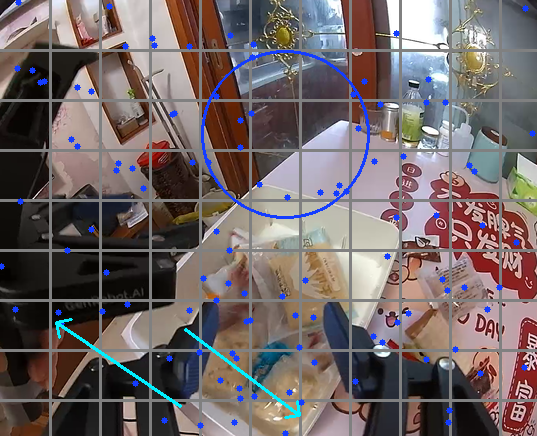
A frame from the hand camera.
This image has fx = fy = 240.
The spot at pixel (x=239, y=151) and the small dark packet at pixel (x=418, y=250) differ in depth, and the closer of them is the small dark packet at pixel (x=418, y=250).
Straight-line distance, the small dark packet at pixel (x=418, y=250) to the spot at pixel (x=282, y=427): 330 millimetres.
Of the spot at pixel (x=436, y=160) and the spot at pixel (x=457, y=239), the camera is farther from the spot at pixel (x=436, y=160).
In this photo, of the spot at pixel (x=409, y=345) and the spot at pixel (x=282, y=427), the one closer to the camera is the spot at pixel (x=282, y=427).
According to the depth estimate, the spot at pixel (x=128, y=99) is 1164 millimetres from the camera.
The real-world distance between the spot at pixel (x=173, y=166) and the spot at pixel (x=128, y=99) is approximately 592 millimetres.
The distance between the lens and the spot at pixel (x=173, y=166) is 1219 millimetres.
